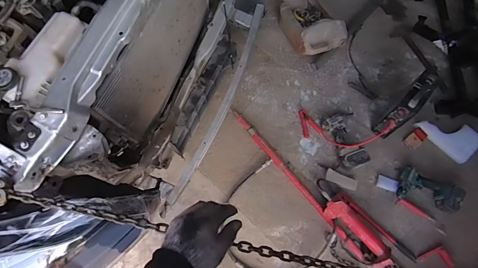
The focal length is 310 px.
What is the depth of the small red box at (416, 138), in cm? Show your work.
Endpoints: (407, 146), (423, 131)
True span ~ 10.7 cm
Span in pixels = sqrt((423 - 407)**2 + (146 - 131)**2) = 22 px
Depth = focal length * true span / span in pixels = 310 * 10.7 / 22 = 150.8 cm
